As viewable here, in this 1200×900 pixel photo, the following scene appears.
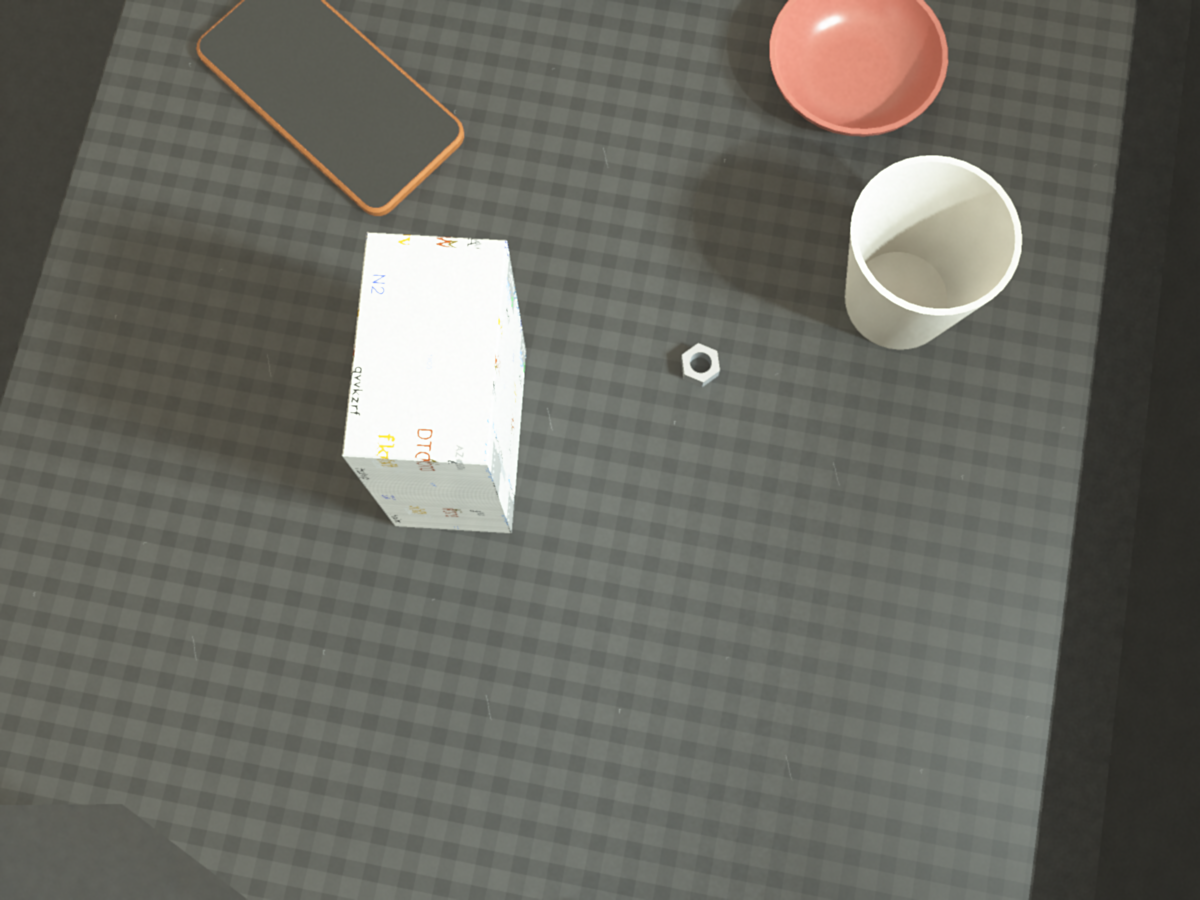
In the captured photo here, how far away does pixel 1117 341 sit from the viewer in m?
1.43

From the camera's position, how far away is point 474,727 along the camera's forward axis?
0.74 meters

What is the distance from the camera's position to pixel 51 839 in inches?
19.97

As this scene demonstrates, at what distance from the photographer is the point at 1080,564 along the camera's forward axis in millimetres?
1379

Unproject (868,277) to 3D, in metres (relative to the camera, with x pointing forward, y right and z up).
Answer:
(0.698, 0.132, 0.085)

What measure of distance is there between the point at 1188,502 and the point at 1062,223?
21.75 inches

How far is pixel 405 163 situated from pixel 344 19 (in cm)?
10.0

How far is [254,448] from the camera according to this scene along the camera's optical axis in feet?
2.54

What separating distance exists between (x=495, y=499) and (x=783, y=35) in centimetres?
33.3

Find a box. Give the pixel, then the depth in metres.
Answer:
(437, 382), 0.614 metres

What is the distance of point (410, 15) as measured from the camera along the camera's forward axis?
83.7cm

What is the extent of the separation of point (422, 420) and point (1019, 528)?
0.34m

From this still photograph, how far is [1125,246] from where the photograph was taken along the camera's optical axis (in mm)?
1458

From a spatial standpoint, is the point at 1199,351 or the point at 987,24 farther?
the point at 1199,351

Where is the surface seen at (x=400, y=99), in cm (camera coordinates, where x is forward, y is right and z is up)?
(81.5, -11.5, 20.2)

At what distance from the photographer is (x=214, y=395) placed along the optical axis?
30.77 inches

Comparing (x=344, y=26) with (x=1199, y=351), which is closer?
(x=344, y=26)

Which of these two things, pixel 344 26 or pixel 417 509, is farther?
pixel 344 26

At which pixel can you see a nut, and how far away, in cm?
(704,354), 77.9 cm
